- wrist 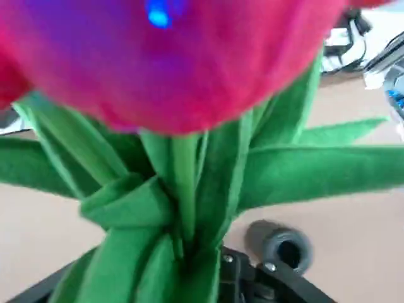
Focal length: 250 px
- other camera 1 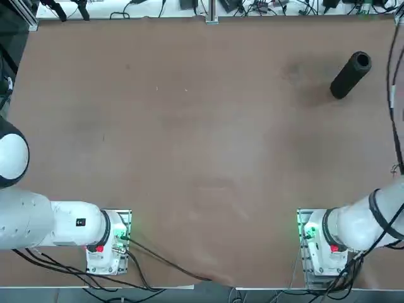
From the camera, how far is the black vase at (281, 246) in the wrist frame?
0.474 m

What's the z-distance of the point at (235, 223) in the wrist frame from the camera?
0.648 m

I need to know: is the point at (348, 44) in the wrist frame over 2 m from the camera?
No

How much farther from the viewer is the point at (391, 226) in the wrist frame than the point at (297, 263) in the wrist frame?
0.204 m

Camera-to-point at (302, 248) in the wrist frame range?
0.453 m

